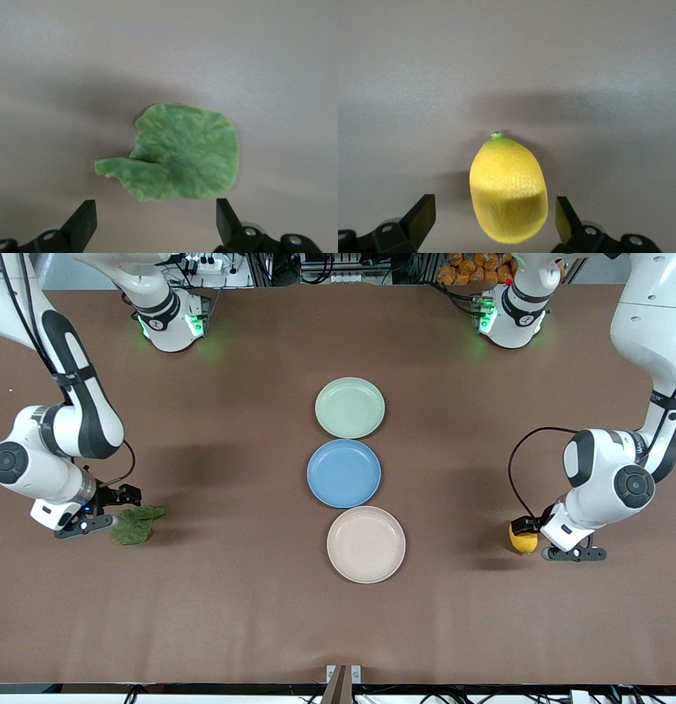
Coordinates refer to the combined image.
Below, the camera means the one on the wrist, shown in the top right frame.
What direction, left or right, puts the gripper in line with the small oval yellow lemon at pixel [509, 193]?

right

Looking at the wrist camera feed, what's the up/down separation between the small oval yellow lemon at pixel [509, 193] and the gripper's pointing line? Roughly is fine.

up 18 millimetres

